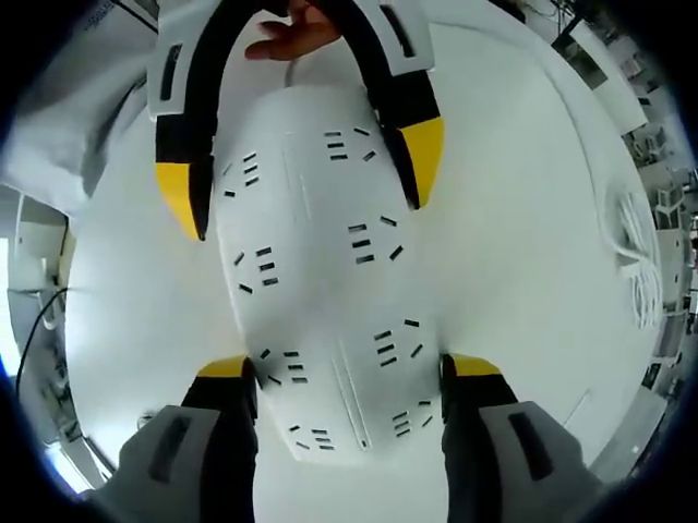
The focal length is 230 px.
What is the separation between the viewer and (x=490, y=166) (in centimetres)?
12.2

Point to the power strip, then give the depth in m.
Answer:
(316, 294), 0.088 m

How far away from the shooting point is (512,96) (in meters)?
0.123

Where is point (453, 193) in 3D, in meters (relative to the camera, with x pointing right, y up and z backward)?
(0.061, 0.040, -0.121)

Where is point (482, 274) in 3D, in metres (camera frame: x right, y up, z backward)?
(0.080, -0.008, -0.121)

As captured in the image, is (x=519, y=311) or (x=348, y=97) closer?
(x=348, y=97)

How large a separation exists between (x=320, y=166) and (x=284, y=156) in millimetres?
16

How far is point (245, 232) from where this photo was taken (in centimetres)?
9.3

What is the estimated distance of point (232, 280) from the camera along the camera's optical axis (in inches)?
3.76

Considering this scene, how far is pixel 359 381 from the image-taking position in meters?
0.091

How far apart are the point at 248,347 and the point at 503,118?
0.227 m

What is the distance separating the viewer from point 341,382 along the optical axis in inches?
3.56

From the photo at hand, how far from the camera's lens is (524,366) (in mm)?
120

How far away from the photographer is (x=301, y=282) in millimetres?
89

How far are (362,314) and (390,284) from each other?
0.017 m

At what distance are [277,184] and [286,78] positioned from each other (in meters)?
0.103

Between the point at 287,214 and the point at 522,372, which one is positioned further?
the point at 522,372

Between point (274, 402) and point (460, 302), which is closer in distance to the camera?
point (274, 402)
